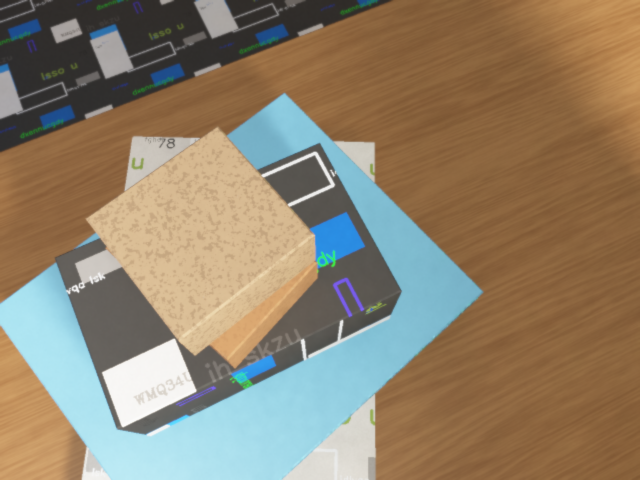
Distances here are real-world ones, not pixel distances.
Distance between the spot at [386, 153] and the spot at [244, 249] please Answer: Around 211 millimetres.
depth from camera for the box at [205, 239] Answer: Around 233 millimetres.
between the spot at [244, 249] and the spot at [115, 276] which is further from camera Answer: The spot at [115, 276].
What distance is the spot at [386, 153] from the camera at? Answer: Around 420 millimetres.
what is distance of the spot at [529, 57] to the camera Answer: Around 446 millimetres.
Ranking the spot at [155, 435] and the spot at [519, 78] by distance from the camera, which comes out farther? Answer: The spot at [519, 78].
Depth to the spot at [54, 242], please. Answer: Around 398 millimetres.
